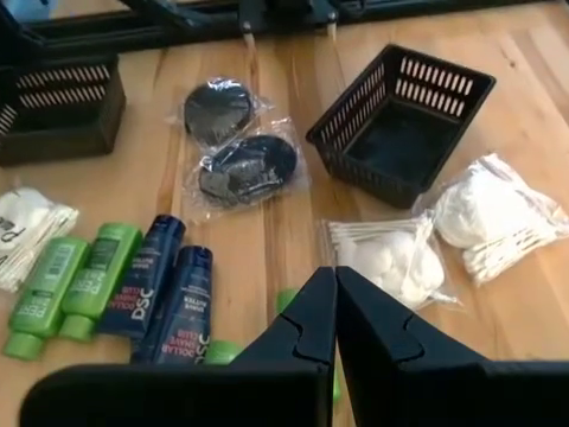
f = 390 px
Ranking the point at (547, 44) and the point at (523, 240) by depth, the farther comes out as the point at (547, 44).
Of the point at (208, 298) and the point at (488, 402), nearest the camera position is the point at (488, 402).
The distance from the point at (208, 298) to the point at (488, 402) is 28.0 centimeters.
